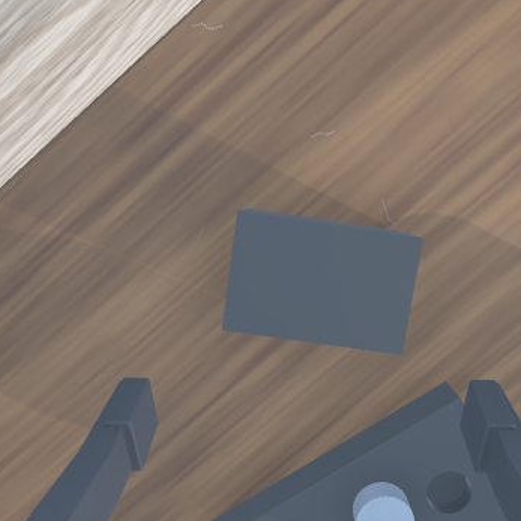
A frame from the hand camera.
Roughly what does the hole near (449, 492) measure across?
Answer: 2.1 centimetres
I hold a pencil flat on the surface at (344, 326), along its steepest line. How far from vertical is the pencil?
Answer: 90°
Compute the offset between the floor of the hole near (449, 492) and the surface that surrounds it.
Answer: 0.8 centimetres
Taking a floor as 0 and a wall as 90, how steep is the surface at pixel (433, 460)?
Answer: 0°
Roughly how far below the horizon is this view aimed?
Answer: 83°
